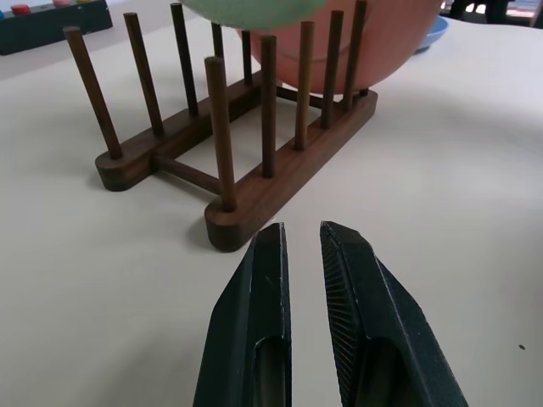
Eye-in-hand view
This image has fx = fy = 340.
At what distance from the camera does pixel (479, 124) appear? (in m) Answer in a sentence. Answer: Pixel (479, 124) is at a depth of 0.272 meters.
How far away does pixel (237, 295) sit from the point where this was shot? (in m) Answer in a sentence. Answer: Judging by eye, pixel (237, 295) is 0.069 meters from the camera.
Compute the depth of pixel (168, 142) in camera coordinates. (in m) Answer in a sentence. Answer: The distance between the lens and pixel (168, 142) is 0.222 meters.
